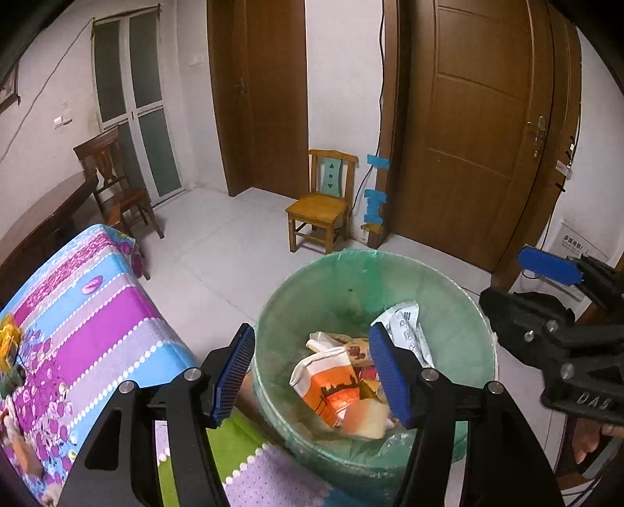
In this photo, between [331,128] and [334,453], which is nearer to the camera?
[334,453]

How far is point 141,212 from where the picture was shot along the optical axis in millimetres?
1609

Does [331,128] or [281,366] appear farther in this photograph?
[331,128]

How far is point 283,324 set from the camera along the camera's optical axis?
0.792ft

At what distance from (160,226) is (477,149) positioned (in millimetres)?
2248

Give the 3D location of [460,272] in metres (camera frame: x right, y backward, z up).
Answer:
(0.874, -1.215, -0.040)

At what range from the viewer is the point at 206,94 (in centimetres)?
139.4

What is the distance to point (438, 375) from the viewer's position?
0.069 metres

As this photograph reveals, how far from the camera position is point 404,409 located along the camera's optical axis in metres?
0.062

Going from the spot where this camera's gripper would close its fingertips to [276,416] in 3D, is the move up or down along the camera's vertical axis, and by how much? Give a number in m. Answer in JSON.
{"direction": "down", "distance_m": 0.076}

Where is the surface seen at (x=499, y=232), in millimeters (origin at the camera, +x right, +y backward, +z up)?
(1054, -1033, 186)

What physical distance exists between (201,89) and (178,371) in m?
2.083

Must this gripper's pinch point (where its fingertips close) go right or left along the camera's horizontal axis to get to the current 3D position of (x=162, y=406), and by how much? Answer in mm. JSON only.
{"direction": "left", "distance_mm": 49}

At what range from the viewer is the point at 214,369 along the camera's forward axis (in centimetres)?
7.5

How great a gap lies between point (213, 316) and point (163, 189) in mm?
1676

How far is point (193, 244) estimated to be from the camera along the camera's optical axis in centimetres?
146.2

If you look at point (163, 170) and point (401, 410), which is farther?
point (163, 170)

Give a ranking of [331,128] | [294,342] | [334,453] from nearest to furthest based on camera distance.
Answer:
[334,453], [294,342], [331,128]

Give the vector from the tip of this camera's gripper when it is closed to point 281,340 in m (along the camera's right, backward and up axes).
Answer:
(-0.030, -0.101, -0.040)

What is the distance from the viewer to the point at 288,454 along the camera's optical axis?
0.439ft

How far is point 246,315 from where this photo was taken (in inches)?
41.45

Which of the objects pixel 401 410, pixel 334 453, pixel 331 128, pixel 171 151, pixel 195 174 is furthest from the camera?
pixel 195 174

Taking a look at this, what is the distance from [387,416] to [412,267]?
0.170 meters

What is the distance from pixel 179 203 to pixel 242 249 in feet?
3.596

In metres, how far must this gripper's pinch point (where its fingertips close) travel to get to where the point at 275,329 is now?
0.108

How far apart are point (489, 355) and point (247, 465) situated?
23.3 centimetres

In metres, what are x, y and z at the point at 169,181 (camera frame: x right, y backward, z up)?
(-1.421, -1.967, 0.831)
